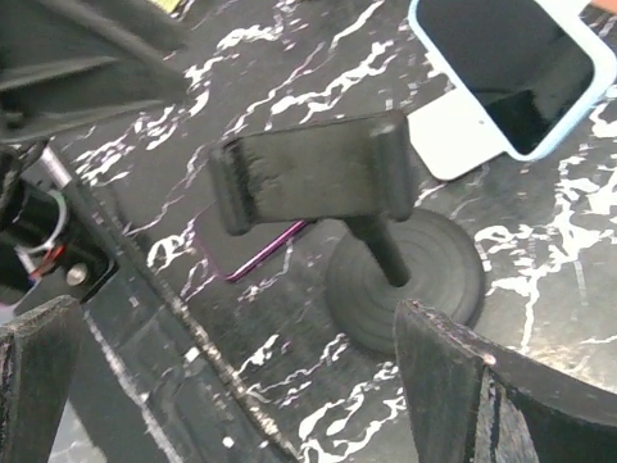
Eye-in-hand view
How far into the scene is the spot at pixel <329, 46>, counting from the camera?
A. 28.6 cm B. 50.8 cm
B.
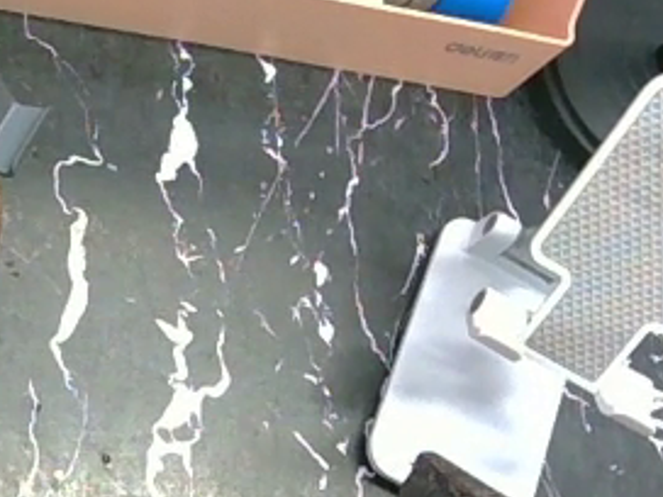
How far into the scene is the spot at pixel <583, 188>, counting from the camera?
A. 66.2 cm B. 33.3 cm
B.
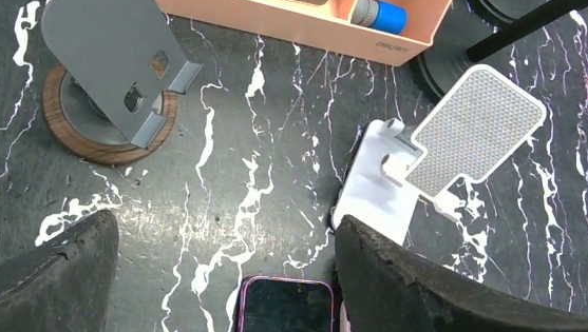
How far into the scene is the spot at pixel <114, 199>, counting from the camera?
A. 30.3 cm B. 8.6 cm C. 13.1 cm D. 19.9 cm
A.
